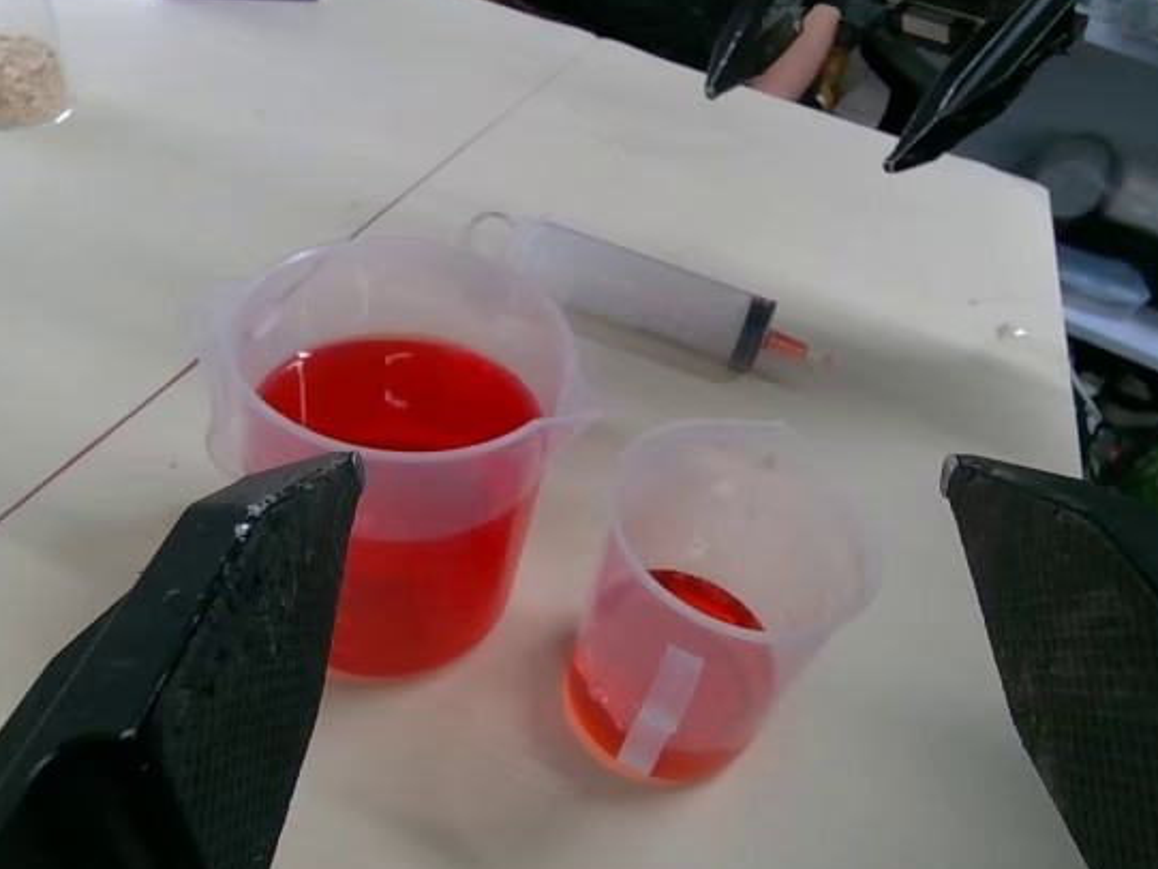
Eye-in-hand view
- For a 1.8 cm opening, is the syringe narrow enough?
- No.
